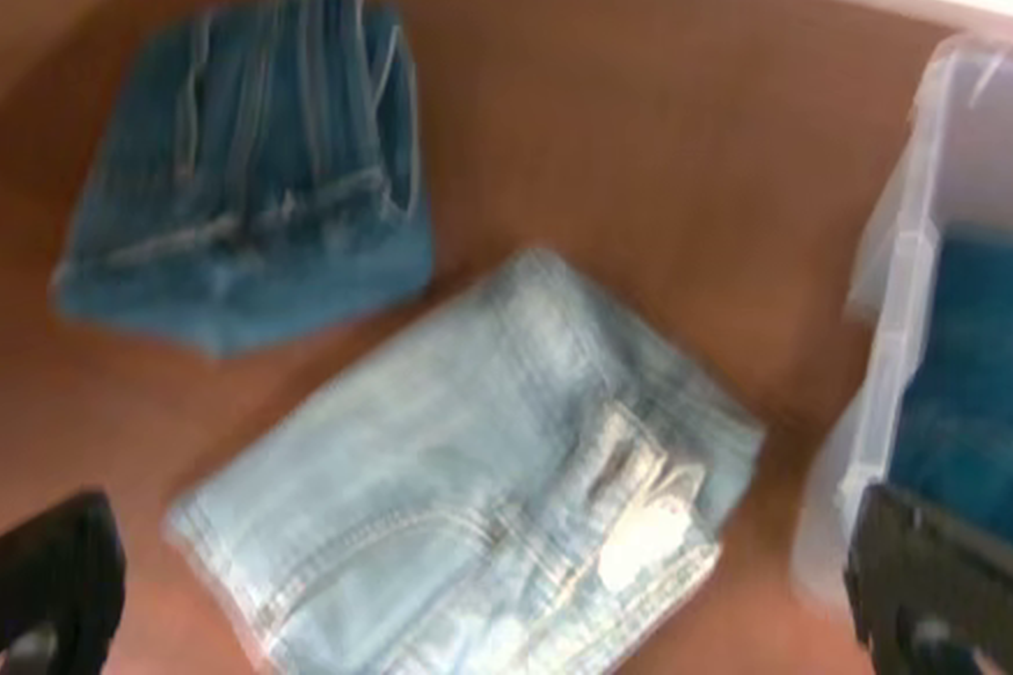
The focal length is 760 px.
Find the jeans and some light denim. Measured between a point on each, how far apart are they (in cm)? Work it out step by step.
Jeans: pixel (251, 223), depth ≈ 41.9 cm
Light denim: pixel (462, 525), depth ≈ 35.7 cm
Offset across the image ≈ 18.9 cm
Depth offset = 41.9 - 35.7 = 6.2 cm
Distance = √(offset across the image² + depth offset²) = √(18.9² + 6.2²) = 19.9 cm
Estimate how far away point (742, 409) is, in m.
0.416
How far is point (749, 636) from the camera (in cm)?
35.7
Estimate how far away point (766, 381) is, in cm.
42.4
